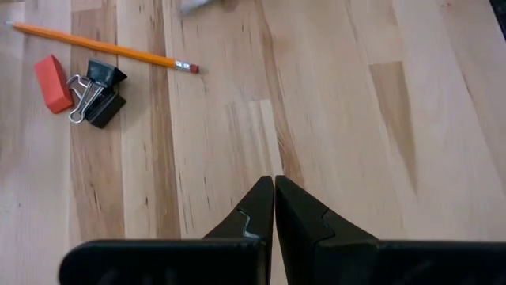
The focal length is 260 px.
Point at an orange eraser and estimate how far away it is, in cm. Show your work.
Location: (50, 72)
Edges: (40, 88), (66, 80)
Apparent size = √((66 − 40)² + (88 − 80)²) = 27 px
Real size ≈ 2.1 cm
Depth = focal length × real size ÷ apparent size = 260 × 2.1 ÷ 27 = 20.2 cm
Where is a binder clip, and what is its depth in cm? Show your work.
Location: (100, 103)
Edges: (94, 125), (98, 60)
Apparent size = √((98 − 94)² + (125 − 60)²) = 65 px
Real size ≈ 5.3 cm
Depth = focal length × real size ÷ apparent size = 260 × 5.3 ÷ 65 = 21.2 cm
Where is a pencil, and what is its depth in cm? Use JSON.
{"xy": [50, 34], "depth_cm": 22.2}
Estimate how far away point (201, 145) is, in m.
0.201
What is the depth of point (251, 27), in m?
0.226
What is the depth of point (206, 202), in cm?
19.1
